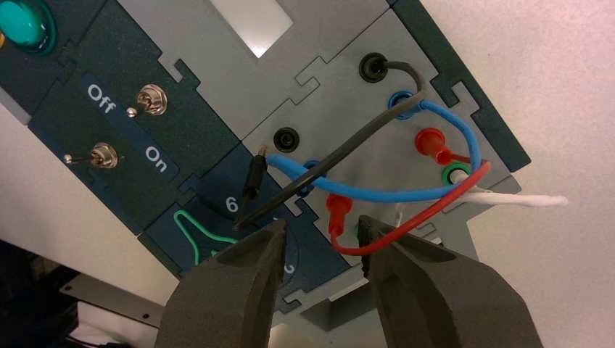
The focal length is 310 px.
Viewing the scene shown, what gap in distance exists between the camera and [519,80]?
0.213 meters

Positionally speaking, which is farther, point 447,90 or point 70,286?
point 70,286

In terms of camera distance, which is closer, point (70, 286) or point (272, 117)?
point (272, 117)

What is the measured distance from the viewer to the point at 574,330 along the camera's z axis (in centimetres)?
27.0

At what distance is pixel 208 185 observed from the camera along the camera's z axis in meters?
0.184

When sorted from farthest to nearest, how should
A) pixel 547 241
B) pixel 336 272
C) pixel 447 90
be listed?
pixel 547 241 > pixel 336 272 > pixel 447 90

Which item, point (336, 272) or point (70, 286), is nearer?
point (336, 272)

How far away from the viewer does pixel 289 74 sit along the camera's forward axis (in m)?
0.154

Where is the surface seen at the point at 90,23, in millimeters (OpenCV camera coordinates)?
(-115, -81, 164)

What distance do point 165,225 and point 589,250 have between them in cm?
32.1

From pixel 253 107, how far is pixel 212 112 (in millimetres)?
24

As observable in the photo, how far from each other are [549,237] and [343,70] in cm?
22.6

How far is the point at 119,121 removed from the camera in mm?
181

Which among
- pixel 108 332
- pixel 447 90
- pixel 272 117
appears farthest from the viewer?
pixel 108 332

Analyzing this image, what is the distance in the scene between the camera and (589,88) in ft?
0.676

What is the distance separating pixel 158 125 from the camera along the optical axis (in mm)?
177

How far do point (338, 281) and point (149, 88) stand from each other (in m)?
0.158

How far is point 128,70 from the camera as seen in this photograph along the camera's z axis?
0.554ft

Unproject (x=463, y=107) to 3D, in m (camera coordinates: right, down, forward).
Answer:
(0.075, -0.032, 0.145)

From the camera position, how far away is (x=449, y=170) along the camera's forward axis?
154 millimetres

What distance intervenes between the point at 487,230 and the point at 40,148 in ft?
1.423

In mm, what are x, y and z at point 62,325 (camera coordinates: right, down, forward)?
(-355, 221, 446)

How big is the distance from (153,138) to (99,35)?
60 mm
